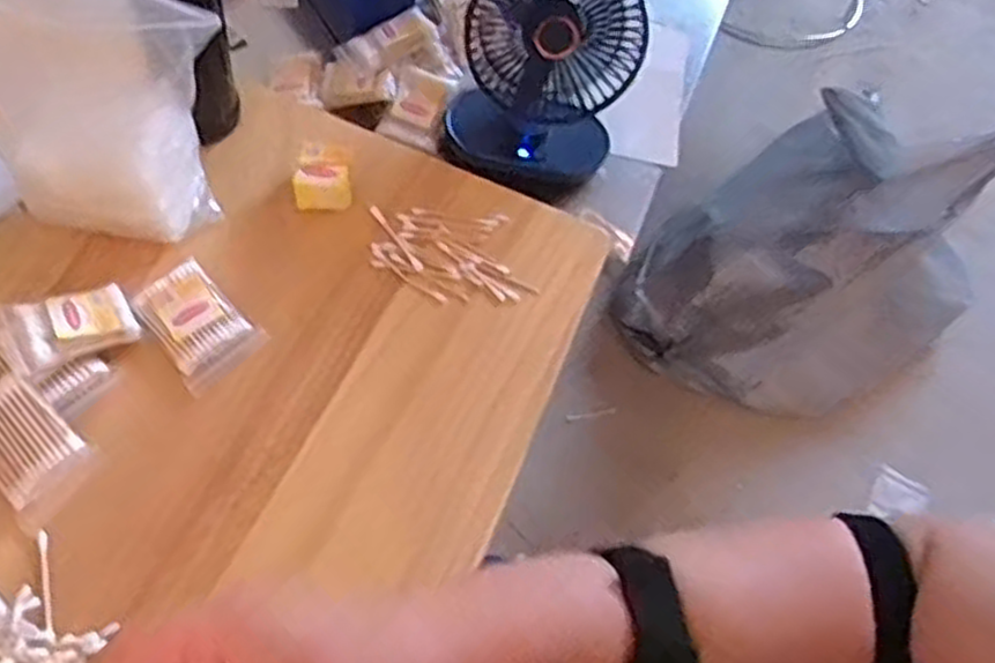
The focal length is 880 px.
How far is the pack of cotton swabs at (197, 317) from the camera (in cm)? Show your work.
Opposite edges: (163, 275), (230, 367)
True span ~ 8.2 cm
Span in the image = sqrt((230 - 163)**2 + (367 - 275)**2) = 114 px
Distance from the camera = focal length * true span / span in the image = 880 * 8.2 / 114 = 63.3 cm
